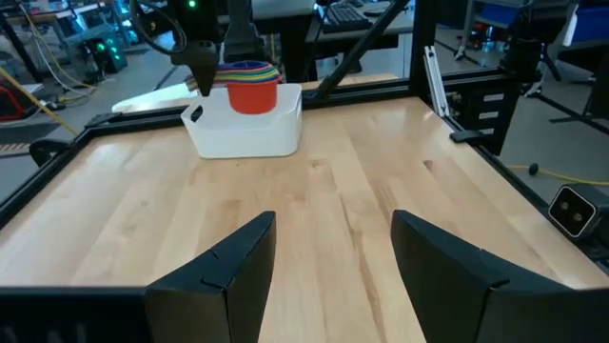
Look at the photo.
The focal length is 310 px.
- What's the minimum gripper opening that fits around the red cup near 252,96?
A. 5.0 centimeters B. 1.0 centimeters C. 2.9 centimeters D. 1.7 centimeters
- A
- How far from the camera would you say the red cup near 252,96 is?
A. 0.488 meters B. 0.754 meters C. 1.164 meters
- A
